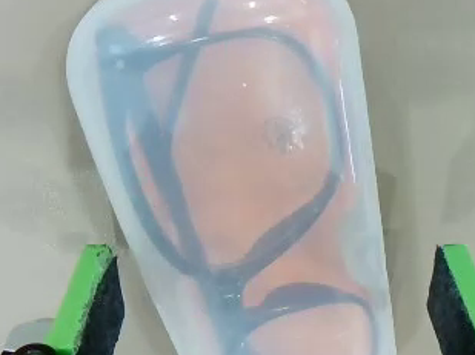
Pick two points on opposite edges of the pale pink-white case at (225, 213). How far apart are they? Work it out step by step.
Real size ≈ 6.5 cm
Opposite edges: (121, 228), (377, 193)
Size in pixels = √((377 − 121)² + (228 − 193)²) = 258 px
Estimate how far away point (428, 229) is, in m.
0.17
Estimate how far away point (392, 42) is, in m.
0.14
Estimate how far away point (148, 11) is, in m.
0.12
